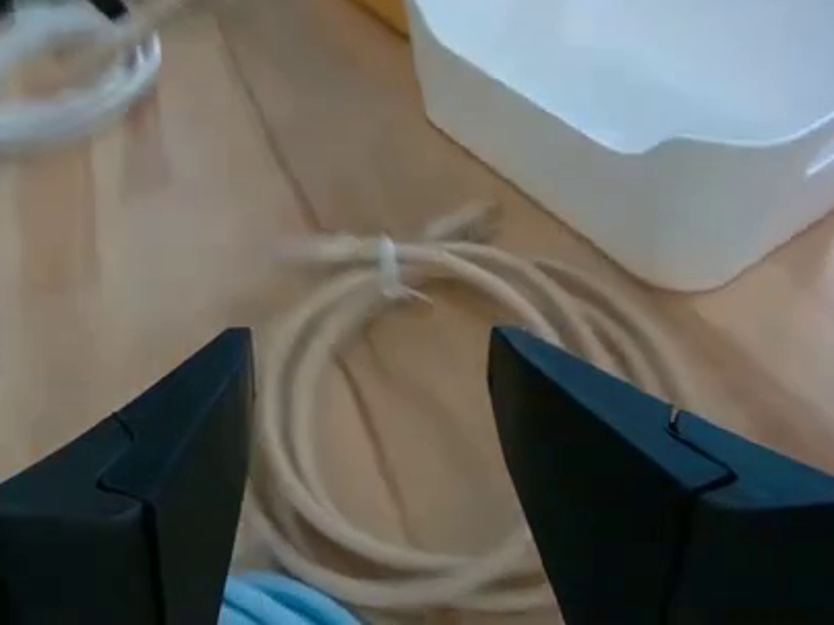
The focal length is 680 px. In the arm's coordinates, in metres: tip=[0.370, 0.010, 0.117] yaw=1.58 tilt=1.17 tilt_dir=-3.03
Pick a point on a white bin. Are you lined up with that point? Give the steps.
White bin: at (688, 73)
Where the gripper would land if lowered vertically: (455, 619)
Offset right in the picture ~ 0.151 m
Offset up in the picture ~ 0.245 m
Picture right, in the arm's axes = (cos(yaw), sin(yaw)) = (cos(1.58), sin(1.58)) = (-0.009, 1.000)
Picture up, in the arm's axes = (-sin(yaw), cos(yaw)) = (-1.000, -0.009)
Move = offset right * picture right + offset up * picture up = 0.151 * (-0.009, 1.000) + 0.245 * (-1.000, -0.009) = (-0.246, 0.149) m
Goal = tip + move = (0.370, 0.010) + (-0.246, 0.149) = (0.124, 0.159) m
Length of the move = sqrt((-0.246)**2 + 0.149**2) = 0.288 m
Lined up (within 0.02 m)? 0.288 >= 0.02, so no
